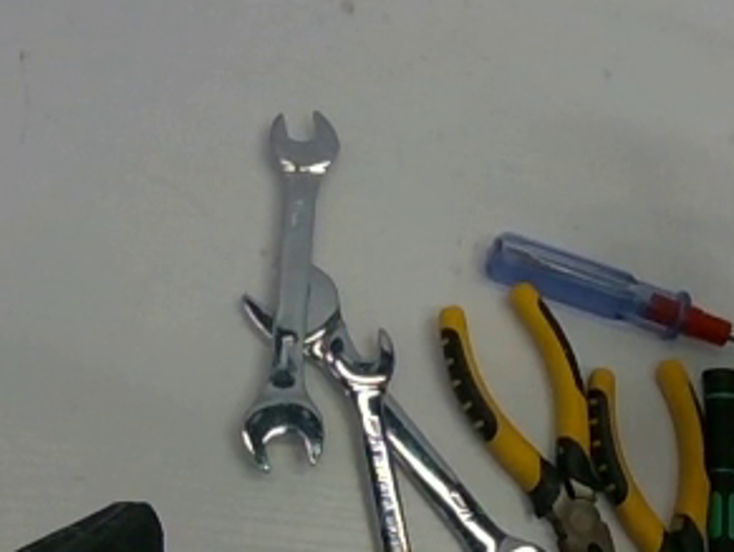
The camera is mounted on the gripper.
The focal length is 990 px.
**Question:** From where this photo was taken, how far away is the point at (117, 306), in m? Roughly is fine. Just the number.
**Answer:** 0.39

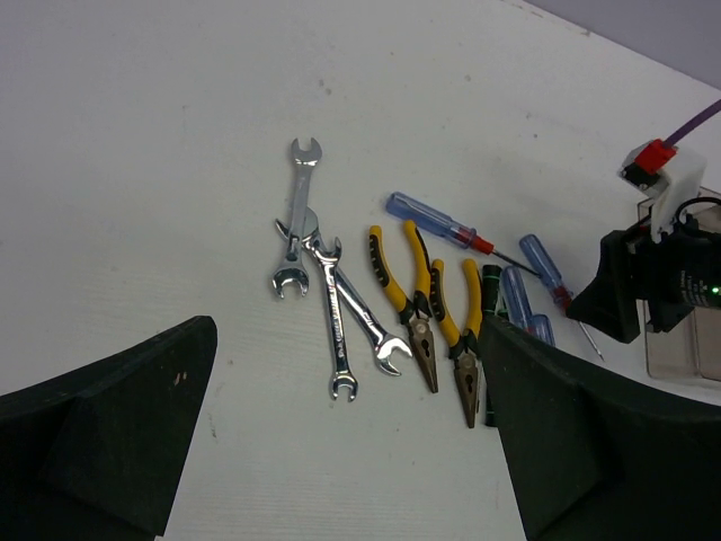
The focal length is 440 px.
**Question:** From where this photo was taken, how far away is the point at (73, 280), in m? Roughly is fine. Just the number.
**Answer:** 0.33

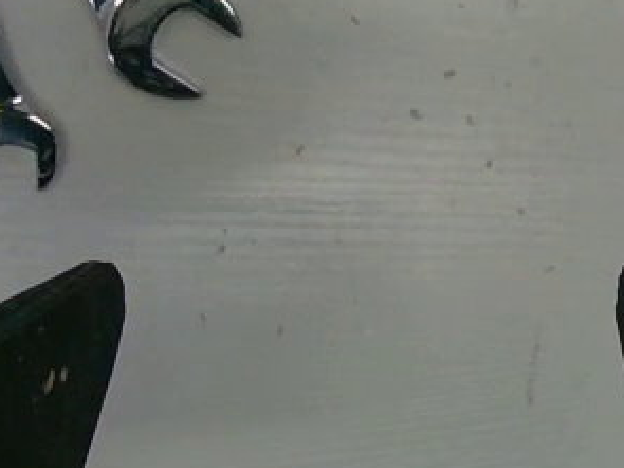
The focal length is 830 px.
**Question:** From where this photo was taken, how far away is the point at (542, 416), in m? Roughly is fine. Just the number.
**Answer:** 0.28

